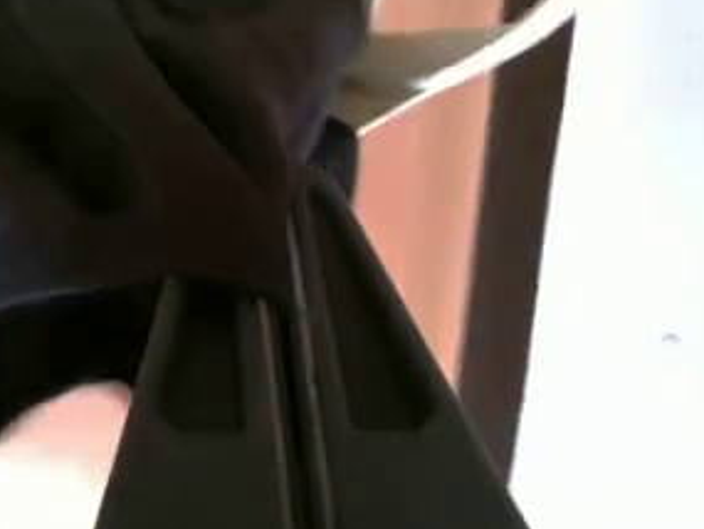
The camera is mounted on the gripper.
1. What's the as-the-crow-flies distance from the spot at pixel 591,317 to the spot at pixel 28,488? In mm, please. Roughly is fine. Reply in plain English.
The segment joining the spot at pixel 591,317 and the spot at pixel 28,488 has a length of 436 millimeters.
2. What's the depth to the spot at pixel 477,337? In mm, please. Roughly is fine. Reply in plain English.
In camera coordinates, the spot at pixel 477,337 has a depth of 720 millimeters.
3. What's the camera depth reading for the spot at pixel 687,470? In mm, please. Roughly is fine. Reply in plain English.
The distance between the lens and the spot at pixel 687,470 is 539 millimeters.
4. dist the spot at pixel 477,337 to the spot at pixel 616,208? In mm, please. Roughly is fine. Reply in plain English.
The segment joining the spot at pixel 477,337 and the spot at pixel 616,208 has a length of 183 millimeters.
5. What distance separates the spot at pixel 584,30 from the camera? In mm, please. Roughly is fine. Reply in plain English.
The depth of the spot at pixel 584,30 is 608 millimeters.
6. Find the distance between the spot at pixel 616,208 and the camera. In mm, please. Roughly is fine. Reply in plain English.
The distance between the lens and the spot at pixel 616,208 is 585 millimeters.
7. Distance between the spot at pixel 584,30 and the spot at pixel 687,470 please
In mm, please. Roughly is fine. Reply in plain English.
From the spot at pixel 584,30 to the spot at pixel 687,470 it is 303 millimeters.
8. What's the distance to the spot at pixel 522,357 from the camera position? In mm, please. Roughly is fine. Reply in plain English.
The range from the camera to the spot at pixel 522,357 is 668 millimeters.
